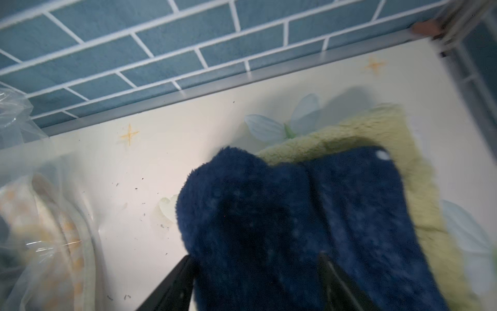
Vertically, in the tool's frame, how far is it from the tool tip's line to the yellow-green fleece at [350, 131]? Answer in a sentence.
From the hand camera's perspective, the yellow-green fleece at [350, 131] is offset from the gripper centerline by 3.1 centimetres up.
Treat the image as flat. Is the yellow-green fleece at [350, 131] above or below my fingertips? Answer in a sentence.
In the image, the yellow-green fleece at [350, 131] is above the fingertips.
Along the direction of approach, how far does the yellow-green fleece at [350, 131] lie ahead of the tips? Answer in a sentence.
The gripper's remaining advance to be level with the yellow-green fleece at [350, 131] is 11.4 centimetres.
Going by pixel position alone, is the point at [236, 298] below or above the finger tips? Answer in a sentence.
The point at [236, 298] appears below the finger tips in the image.
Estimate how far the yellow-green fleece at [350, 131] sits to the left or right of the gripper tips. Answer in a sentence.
Seen from the wrist camera, the yellow-green fleece at [350, 131] is offset from the fingertips by 10.4 centimetres to the right.
